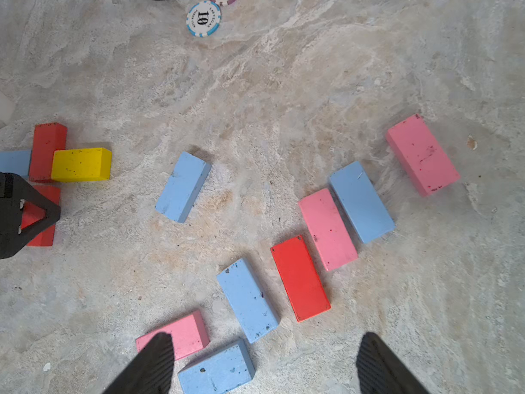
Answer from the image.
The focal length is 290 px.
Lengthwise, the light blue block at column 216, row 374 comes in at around 63 mm.
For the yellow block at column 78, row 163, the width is 32 mm.
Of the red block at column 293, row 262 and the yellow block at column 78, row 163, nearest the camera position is the red block.
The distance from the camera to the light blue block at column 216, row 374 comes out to 242 mm.
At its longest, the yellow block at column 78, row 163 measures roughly 65 mm.
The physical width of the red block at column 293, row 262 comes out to 28 mm.
